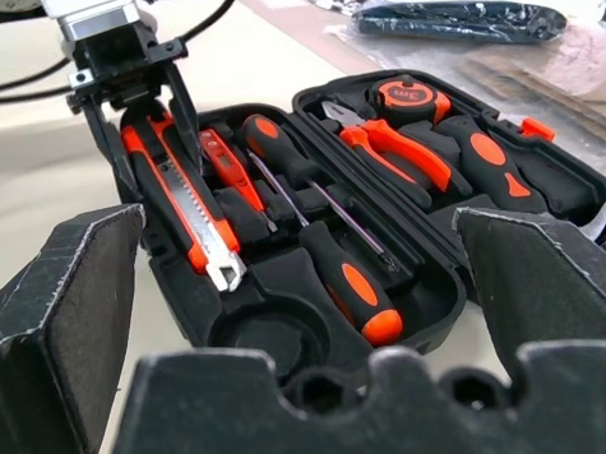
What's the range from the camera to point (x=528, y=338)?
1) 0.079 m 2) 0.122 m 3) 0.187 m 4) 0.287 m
1)
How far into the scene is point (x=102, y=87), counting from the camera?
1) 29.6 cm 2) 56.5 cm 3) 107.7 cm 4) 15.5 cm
1)
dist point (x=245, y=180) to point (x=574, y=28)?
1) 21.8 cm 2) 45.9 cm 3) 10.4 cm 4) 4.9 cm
2)
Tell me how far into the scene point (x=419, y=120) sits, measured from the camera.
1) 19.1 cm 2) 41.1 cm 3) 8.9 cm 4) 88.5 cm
2)
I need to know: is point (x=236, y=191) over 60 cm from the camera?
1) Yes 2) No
2)
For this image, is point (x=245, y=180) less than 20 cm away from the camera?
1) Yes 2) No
2)
